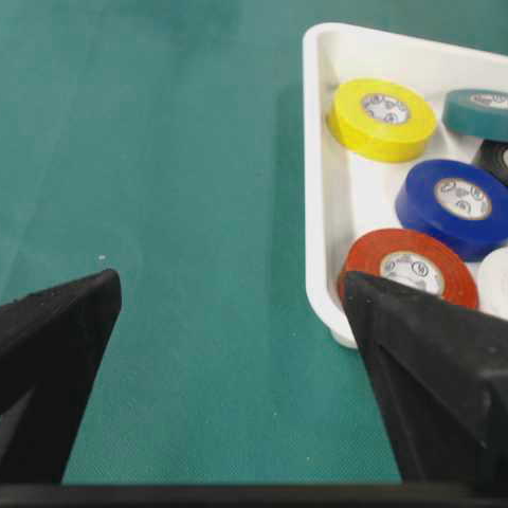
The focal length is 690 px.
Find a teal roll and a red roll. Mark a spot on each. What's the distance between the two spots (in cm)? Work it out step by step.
Teal roll: at (493, 115), depth ≈ 46.4 cm
Red roll: at (405, 256), depth ≈ 38.8 cm
Difference across the image ≈ 12.4 cm
Depth difference = 46.4 - 38.8 = 7.6 cm
Straight-line distance = √(difference across the image² + depth difference²) = √(12.4² + 7.6²) = 14.5 cm
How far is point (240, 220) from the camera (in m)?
0.42
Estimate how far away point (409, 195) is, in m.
0.42
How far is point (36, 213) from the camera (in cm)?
39.3
